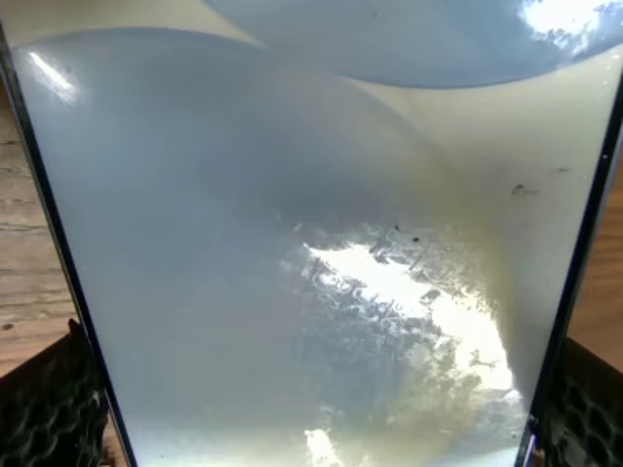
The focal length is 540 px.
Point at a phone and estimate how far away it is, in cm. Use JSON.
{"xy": [321, 58], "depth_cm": 6.3}
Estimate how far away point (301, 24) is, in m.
0.06
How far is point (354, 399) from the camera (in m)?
0.09
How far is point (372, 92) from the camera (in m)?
0.07
